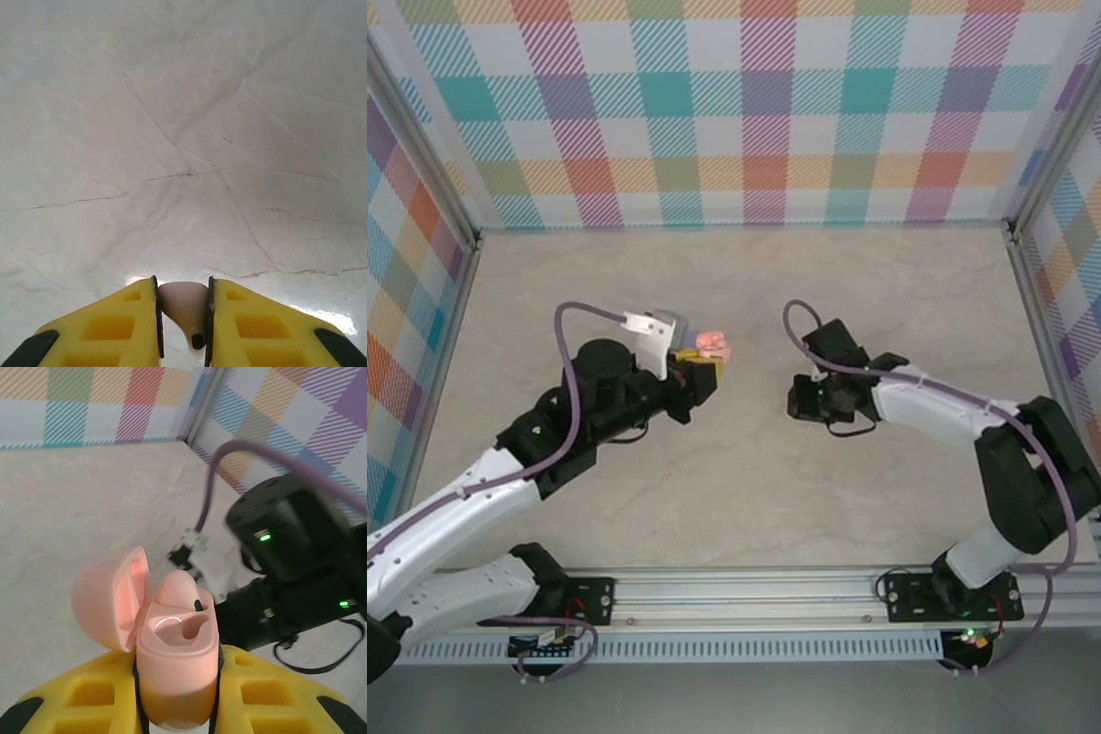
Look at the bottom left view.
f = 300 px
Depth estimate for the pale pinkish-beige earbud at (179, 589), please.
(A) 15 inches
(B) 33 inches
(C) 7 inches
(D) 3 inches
D
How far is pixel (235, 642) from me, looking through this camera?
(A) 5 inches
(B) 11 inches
B
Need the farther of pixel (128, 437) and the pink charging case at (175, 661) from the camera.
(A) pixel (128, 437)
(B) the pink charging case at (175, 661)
A
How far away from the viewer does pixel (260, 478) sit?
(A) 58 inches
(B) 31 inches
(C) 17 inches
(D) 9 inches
B
